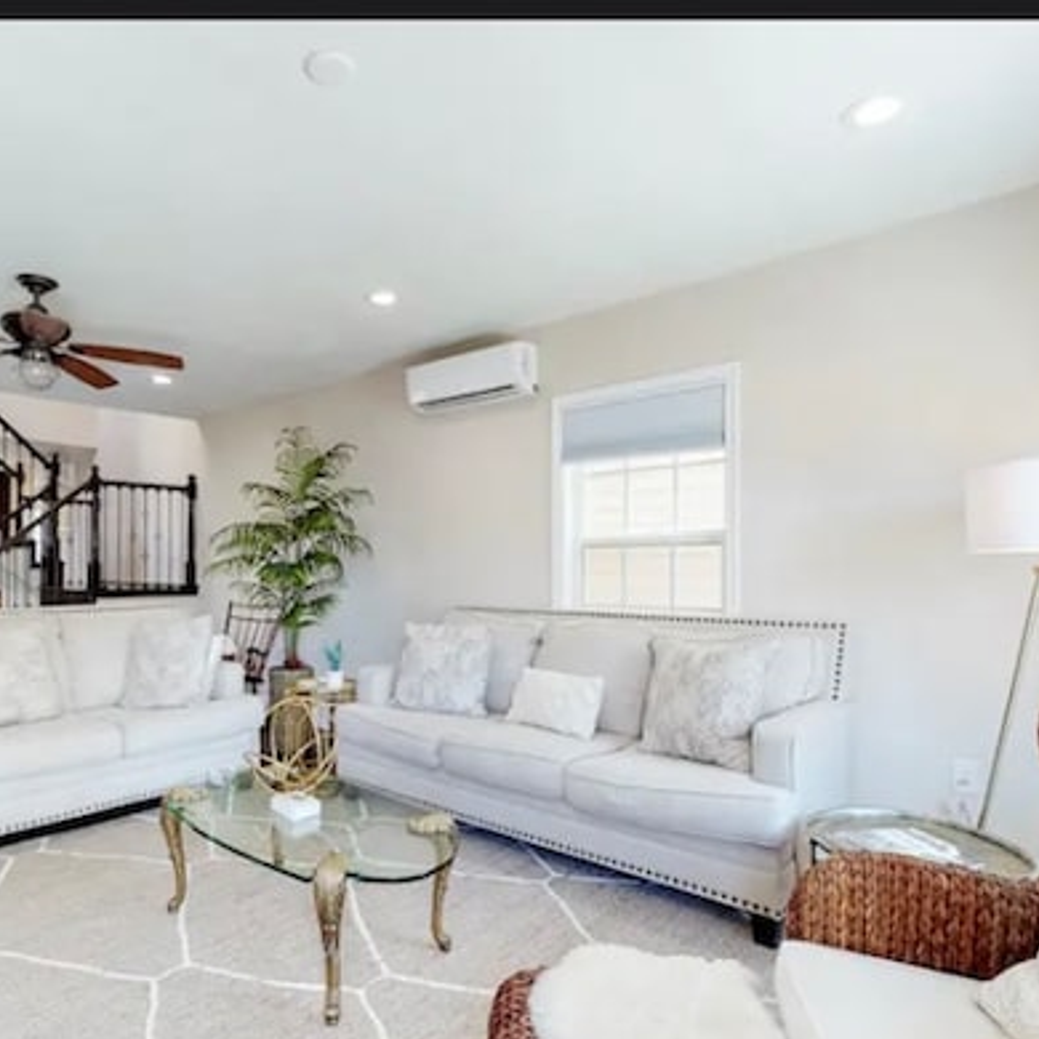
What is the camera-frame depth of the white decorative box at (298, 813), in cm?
258.8
